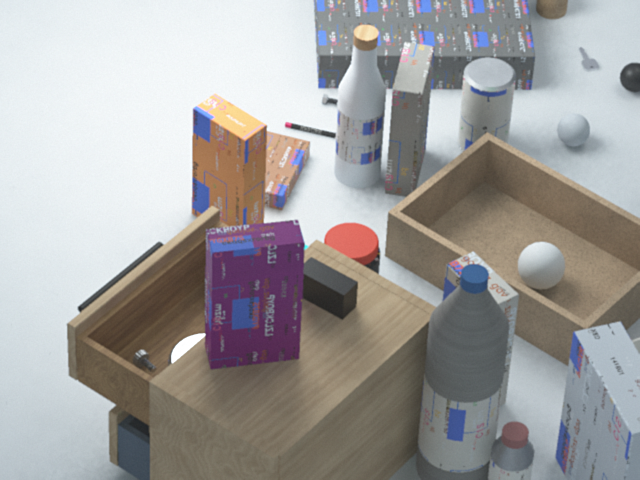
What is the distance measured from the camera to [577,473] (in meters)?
3.101

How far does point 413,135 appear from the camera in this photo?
3.406 meters

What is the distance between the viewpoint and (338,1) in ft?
12.036

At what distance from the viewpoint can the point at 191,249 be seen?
10.258 feet

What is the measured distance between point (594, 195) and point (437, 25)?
0.390m

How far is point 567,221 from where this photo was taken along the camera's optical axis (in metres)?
3.433

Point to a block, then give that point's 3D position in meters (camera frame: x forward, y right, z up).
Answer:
(329, 288), at (2.993, 0.010, -0.053)

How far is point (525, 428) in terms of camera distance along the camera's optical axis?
3060 mm

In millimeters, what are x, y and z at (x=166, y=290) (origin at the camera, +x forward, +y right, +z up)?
(3121, -175, -58)

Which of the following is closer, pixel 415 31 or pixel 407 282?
pixel 407 282

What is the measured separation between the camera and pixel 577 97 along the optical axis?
143.06 inches

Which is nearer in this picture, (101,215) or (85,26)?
(101,215)

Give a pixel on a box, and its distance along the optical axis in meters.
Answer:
(409, 119), 3.389 meters

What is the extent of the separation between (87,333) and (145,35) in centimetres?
77.0

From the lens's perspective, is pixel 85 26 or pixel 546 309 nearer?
pixel 546 309

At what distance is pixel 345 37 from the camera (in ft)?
11.856

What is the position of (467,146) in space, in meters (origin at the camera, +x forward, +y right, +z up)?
(3.528, 0.190, 0.121)

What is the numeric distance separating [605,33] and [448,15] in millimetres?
232

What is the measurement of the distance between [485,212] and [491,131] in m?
0.112
